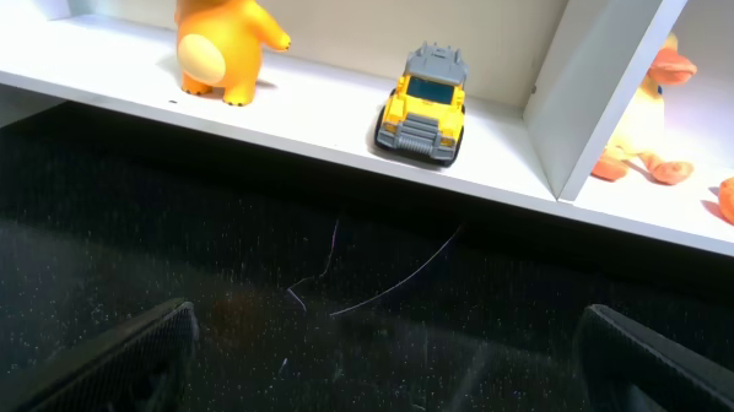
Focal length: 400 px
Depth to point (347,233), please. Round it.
37 centimeters.
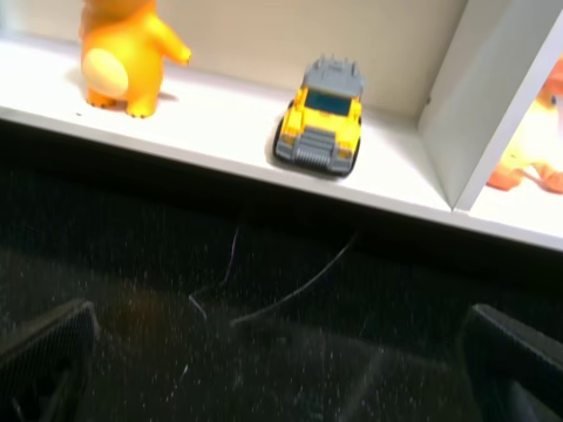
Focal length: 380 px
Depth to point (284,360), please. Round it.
26 centimeters.
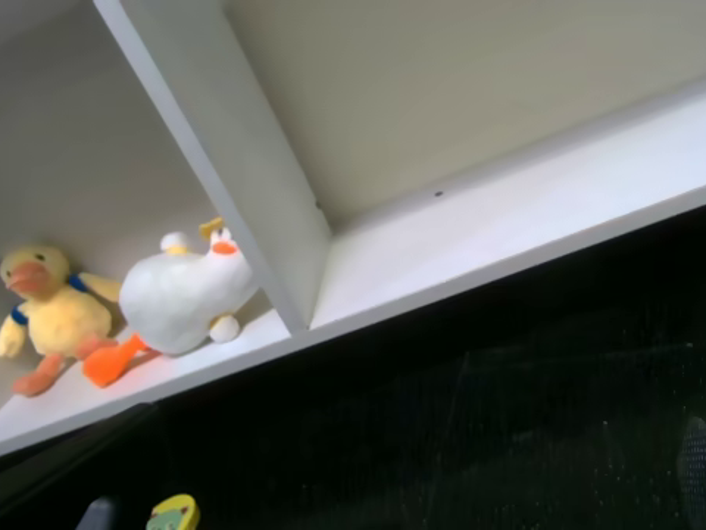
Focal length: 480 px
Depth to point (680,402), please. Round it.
26 centimeters.
